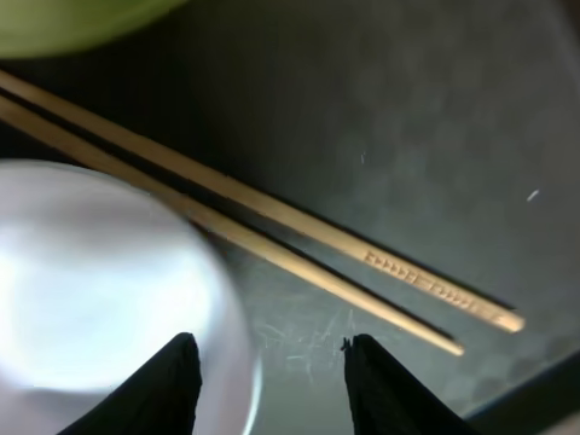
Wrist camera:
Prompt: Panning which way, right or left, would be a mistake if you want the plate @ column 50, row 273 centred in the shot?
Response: Right.

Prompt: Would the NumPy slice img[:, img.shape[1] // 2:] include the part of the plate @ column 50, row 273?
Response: No.

